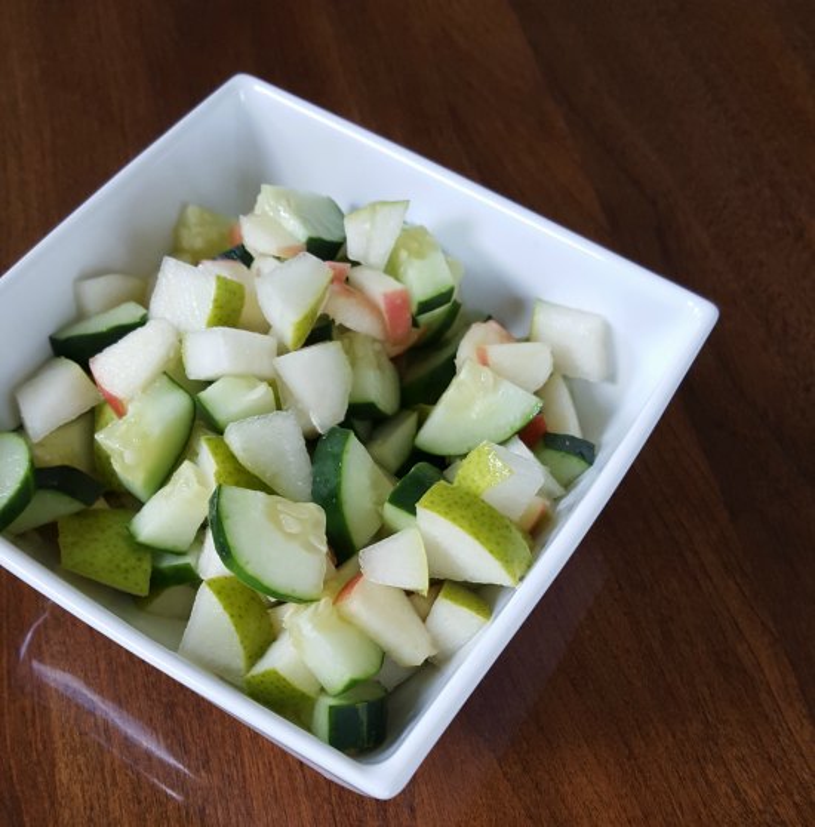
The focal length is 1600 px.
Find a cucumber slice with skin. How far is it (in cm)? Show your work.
Location: (348, 491)
Edge pixels: (338, 427), (357, 550)
Apparent size = √((357 - 338)² + (550 - 427)²) = 124 px
Physical size ≈ 3.0 cm
Distance = focal length · physical size / apparent size = 1600 · 3.0 / 124 = 38.7 cm
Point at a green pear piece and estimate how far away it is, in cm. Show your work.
Location: (470, 538)
Edge pixels: (420, 501), (522, 575)
Apparent size = √((522 - 420)² + (575 - 501)²) = 126 px
Physical size ≈ 3.0 cm
Distance = focal length · physical size / apparent size = 1600 · 3.0 / 126 = 38.1 cm
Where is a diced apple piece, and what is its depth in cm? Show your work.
Location: (386, 620)
Edge pixels: (346, 584), (428, 657)
Apparent size = √((428 - 346)² + (657 - 584)²) = 110 px
Physical size ≈ 2.6 cm
Distance = focal length · physical size / apparent size = 1600 · 2.6 / 110 = 37.8 cm
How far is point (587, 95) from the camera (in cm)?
55.8
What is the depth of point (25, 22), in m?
0.56
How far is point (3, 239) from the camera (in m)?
0.49
